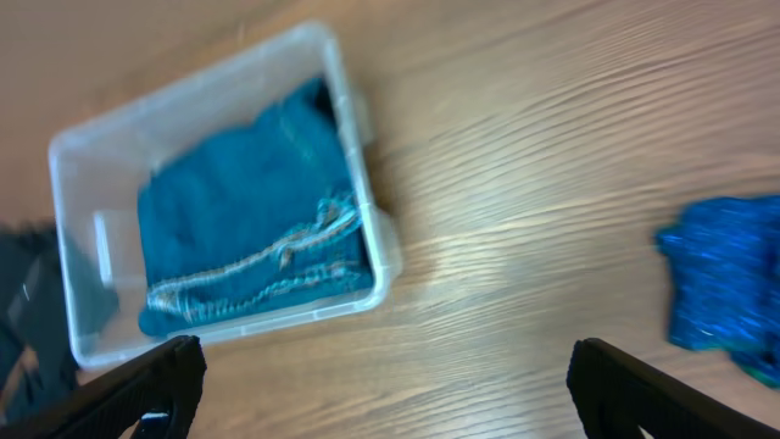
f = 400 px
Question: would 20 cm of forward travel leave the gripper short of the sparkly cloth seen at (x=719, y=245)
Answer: yes

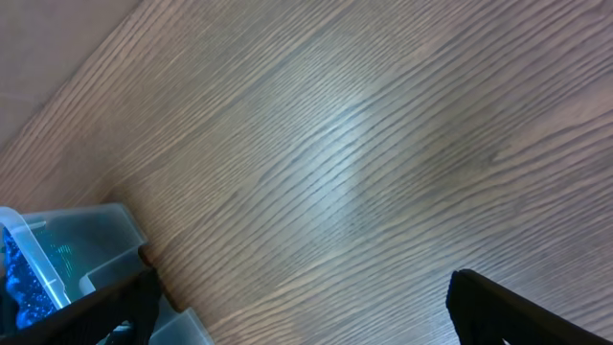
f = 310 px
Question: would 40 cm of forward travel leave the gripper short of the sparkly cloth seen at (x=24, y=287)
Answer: no

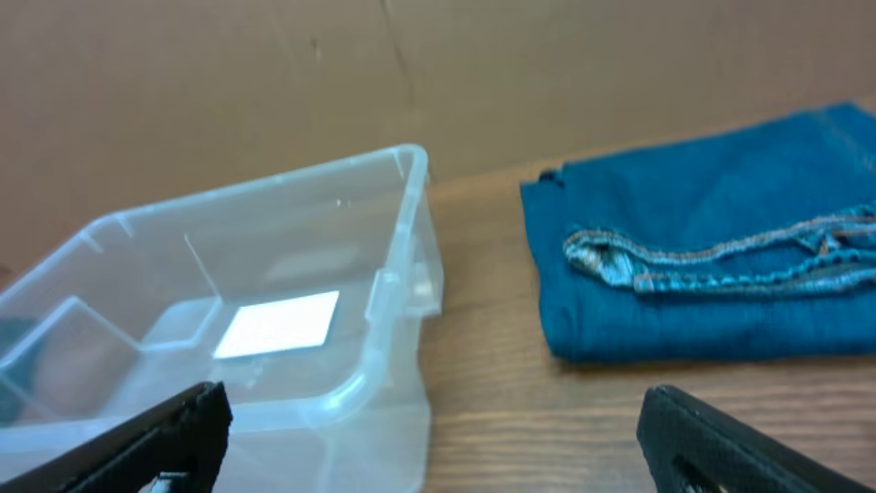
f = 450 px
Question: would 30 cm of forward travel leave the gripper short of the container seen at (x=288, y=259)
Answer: yes

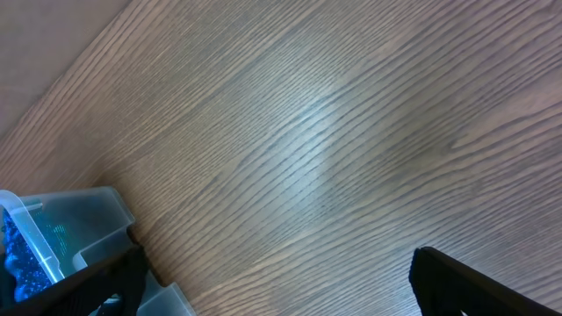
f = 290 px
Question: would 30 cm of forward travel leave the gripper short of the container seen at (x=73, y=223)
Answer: no

